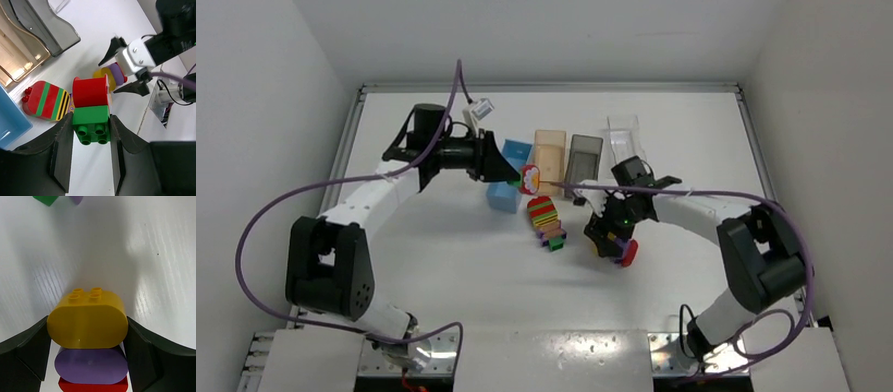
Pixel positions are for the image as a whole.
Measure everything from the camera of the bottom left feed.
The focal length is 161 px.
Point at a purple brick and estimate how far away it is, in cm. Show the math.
Location: (91, 365)
Edges: (55, 366), (127, 364)
Span in pixels = √((127 − 55)² + (366 − 364)²) = 72 px
Real span ≈ 5.8 cm
Depth = focal length × real span / span in pixels = 161 × 5.8 / 72 = 13.0 cm
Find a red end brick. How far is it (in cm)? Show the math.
Location: (93, 386)
Edges: (59, 386), (127, 383)
Span in pixels = √((127 − 59)² + (386 − 383)²) = 68 px
Real span ≈ 5.9 cm
Depth = focal length × real span / span in pixels = 161 × 5.9 / 68 = 14.0 cm
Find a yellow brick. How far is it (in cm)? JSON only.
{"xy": [87, 319], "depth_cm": 11.3}
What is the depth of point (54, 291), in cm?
16.2
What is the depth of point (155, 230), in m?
0.136
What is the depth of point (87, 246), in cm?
14.5
